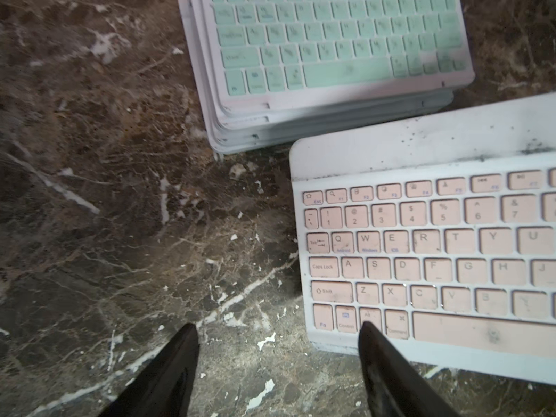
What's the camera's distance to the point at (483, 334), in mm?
136 mm
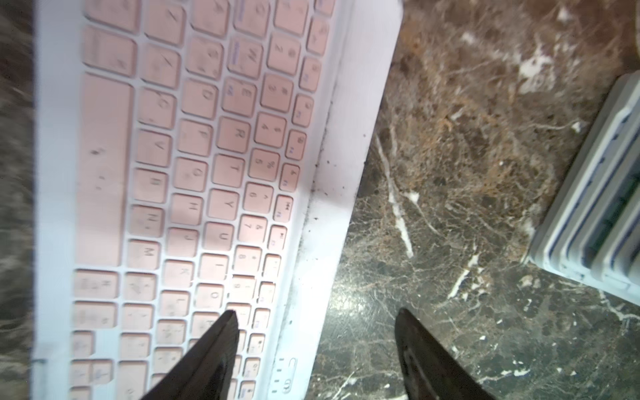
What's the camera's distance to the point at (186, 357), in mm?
69 mm
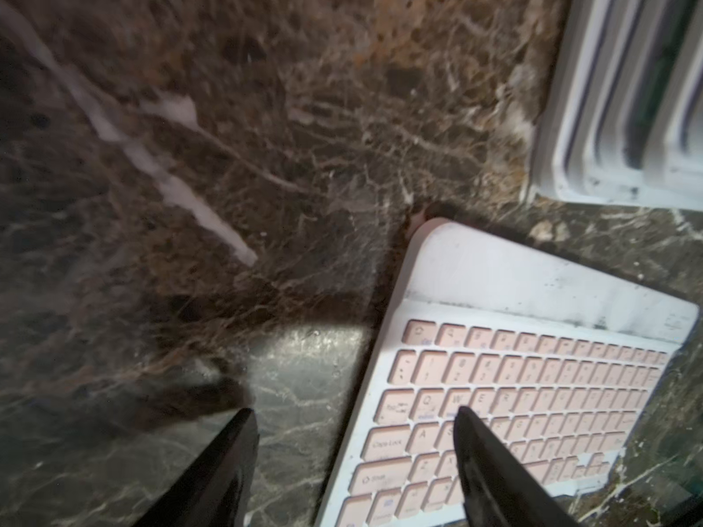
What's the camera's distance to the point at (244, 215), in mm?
88 mm
